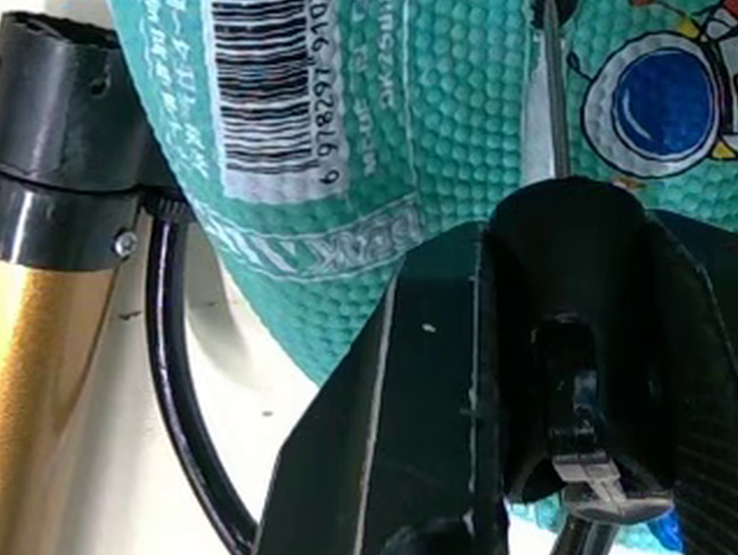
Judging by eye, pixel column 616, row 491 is 3 inches from the camera.
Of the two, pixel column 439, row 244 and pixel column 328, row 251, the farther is pixel column 328, row 251.
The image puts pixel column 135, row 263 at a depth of 8 inches.
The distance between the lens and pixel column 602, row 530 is 4 inches.
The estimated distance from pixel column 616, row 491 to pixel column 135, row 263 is 5 inches.
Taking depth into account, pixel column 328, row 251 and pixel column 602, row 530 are 2 inches apart.
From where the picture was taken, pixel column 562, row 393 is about 3 inches away.
